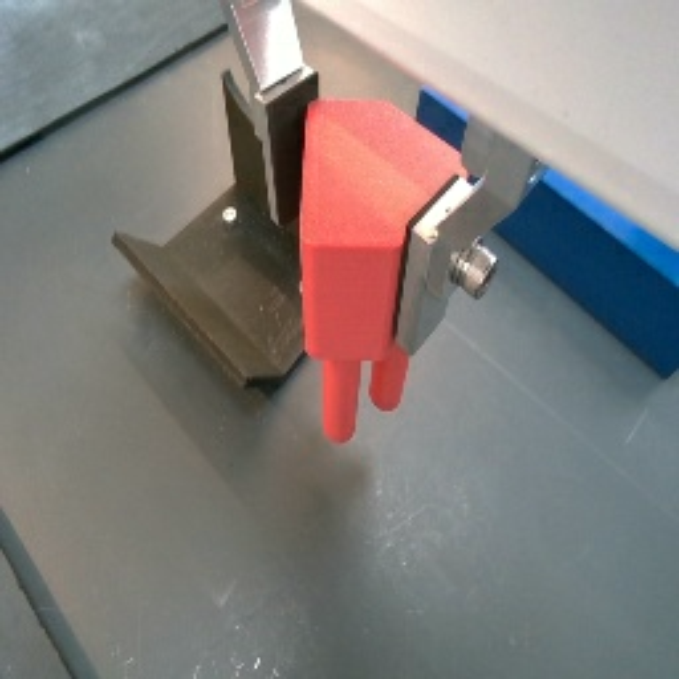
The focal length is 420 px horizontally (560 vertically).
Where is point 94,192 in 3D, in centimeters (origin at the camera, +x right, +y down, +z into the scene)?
(-18.5, -8.6, 32.0)

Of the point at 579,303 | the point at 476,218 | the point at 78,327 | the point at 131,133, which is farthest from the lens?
the point at 131,133

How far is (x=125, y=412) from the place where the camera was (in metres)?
0.243

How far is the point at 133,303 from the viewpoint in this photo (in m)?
0.277

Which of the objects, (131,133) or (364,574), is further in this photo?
(131,133)

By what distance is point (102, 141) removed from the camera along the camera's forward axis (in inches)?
13.63

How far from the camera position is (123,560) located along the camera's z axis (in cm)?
20.9

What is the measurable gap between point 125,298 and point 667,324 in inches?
13.81

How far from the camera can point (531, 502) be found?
0.233 meters

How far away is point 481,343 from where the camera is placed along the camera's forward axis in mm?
278

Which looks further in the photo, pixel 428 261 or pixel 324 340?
pixel 324 340

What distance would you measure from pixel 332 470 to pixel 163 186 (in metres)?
0.219

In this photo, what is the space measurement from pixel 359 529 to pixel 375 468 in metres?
0.028

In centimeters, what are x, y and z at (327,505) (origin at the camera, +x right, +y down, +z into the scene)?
(-0.2, 6.8, 22.7)

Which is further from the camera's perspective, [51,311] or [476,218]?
[51,311]

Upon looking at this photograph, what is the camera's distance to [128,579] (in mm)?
206

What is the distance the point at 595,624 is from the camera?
0.208m

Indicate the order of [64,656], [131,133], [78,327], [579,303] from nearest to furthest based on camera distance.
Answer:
[64,656] → [78,327] → [579,303] → [131,133]

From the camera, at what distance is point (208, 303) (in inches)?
10.32

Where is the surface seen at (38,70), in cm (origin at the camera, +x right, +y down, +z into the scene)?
(-24.2, -16.7, 33.8)

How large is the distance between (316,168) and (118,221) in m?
0.241

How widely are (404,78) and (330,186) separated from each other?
1.112ft

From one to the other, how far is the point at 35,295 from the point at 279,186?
0.717 ft
